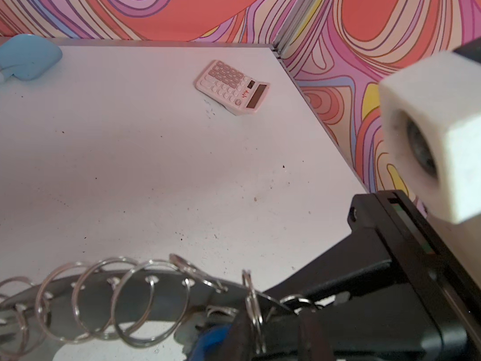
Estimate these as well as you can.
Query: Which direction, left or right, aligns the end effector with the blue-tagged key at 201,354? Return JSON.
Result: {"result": "left"}
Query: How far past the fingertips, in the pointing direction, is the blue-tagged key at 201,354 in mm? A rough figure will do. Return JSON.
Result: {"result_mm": 7}
